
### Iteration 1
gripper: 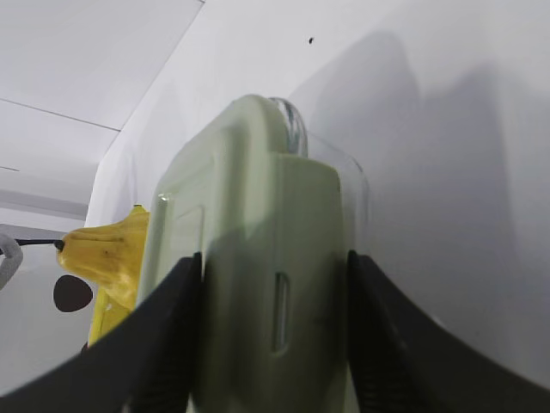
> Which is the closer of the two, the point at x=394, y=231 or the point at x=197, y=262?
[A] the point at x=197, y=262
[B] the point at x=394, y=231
A

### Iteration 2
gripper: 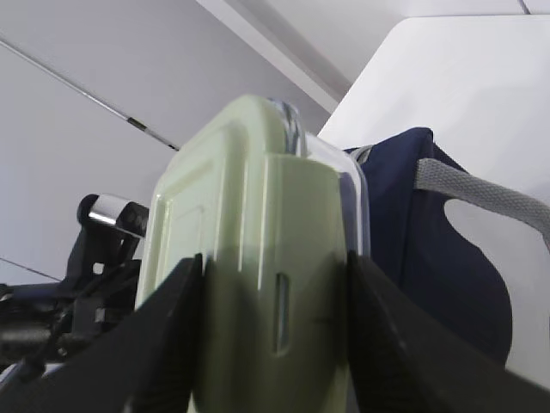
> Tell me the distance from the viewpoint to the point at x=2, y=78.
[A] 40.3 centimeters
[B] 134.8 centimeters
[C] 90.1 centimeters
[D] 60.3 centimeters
C

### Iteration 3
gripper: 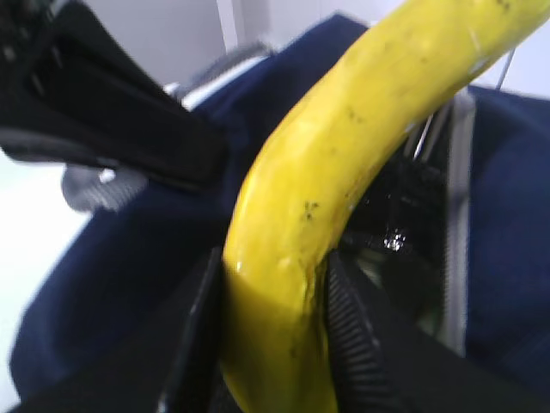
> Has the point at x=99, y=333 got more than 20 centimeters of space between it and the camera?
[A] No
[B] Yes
A
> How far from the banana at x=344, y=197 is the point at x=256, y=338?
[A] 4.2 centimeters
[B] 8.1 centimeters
A

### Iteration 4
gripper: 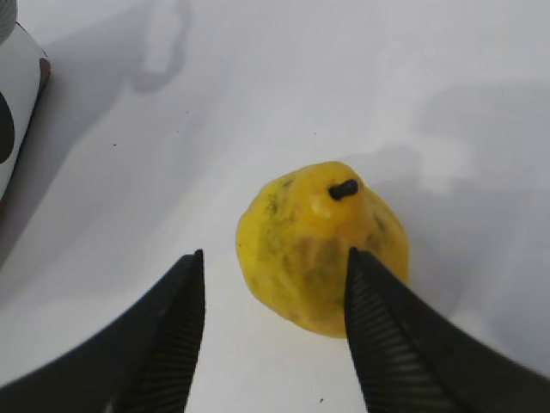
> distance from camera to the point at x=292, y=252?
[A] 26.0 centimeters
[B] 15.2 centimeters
B

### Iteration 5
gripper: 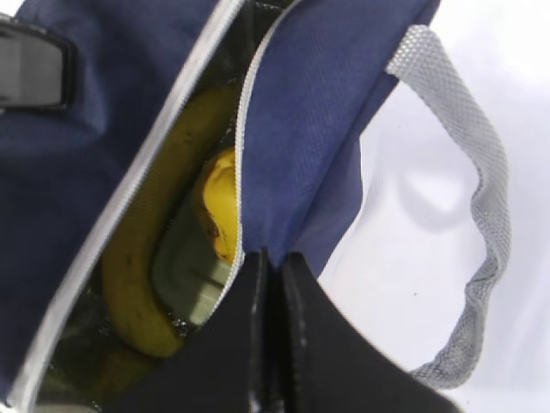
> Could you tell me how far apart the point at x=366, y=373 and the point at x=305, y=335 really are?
1.5 centimeters

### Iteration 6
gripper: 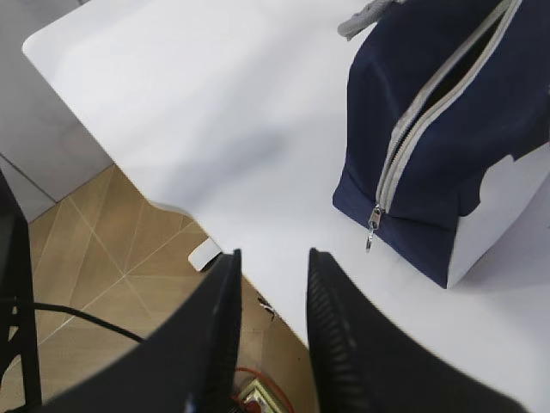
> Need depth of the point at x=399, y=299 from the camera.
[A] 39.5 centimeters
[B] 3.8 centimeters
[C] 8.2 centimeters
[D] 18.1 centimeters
A
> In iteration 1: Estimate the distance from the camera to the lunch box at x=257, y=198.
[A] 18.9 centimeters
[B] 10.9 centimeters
B
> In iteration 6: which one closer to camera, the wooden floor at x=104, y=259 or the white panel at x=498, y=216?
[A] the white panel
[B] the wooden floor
A
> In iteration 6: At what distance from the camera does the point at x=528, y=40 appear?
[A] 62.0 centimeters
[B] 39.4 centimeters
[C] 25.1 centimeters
C
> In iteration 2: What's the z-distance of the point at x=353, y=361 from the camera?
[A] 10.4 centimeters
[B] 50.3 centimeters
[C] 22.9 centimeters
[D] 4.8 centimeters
A
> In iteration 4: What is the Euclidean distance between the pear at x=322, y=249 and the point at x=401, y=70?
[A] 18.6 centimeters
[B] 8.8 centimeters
A
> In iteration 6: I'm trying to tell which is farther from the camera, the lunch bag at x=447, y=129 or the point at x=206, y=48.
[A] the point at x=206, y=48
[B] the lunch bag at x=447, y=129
A
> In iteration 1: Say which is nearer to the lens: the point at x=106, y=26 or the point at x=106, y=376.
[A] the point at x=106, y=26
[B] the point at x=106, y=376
B
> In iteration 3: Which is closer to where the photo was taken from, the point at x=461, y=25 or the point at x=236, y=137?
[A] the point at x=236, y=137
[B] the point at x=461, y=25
B
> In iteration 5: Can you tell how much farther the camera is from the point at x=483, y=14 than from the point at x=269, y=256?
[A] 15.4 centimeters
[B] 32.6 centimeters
B
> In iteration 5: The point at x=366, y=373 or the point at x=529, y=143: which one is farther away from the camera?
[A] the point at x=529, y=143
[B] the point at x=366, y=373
A
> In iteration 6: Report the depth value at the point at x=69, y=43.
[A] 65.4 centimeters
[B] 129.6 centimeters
A
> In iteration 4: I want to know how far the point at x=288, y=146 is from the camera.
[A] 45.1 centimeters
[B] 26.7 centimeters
B
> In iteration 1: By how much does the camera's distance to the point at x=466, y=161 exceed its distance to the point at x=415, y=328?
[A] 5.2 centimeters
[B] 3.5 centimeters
A
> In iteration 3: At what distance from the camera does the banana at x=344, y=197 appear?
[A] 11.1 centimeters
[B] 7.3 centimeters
A
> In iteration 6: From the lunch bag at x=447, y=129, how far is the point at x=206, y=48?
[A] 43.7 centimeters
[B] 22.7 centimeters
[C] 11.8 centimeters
A
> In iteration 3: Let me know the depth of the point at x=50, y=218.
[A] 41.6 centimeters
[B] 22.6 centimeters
A
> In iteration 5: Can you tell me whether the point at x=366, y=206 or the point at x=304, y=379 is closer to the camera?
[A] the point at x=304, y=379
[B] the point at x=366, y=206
A
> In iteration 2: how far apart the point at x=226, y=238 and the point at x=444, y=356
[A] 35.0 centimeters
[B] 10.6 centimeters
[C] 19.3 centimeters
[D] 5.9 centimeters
D
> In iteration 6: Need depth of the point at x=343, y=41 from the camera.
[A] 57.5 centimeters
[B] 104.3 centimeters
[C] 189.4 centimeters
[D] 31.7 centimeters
A
